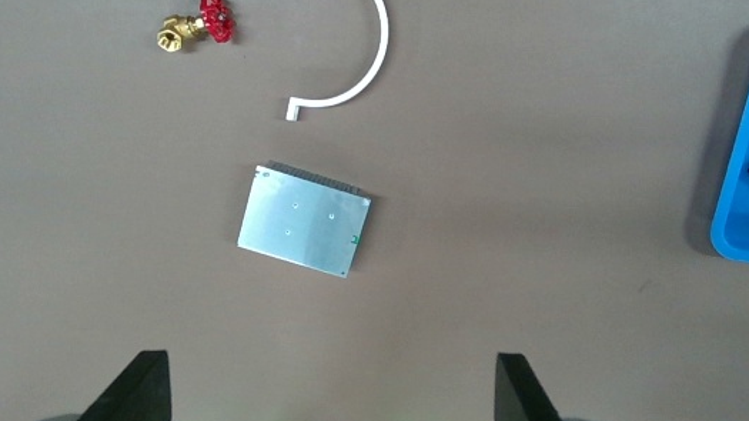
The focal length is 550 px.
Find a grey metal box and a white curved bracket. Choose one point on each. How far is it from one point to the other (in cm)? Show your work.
Grey metal box: pixel (303, 219), depth: about 61.4 cm
White curved bracket: pixel (297, 103), depth: about 60.0 cm
Offset across the image: about 12.6 cm
Depth offset = 61.4 - 60.0 = 1.4 cm
Total distance = sqrt(offset across the image^2 + depth offset^2) = sqrt(12.6^2 + 1.4^2) = 12.7 cm
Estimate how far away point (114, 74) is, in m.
0.62
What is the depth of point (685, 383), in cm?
68.7
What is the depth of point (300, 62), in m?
0.61
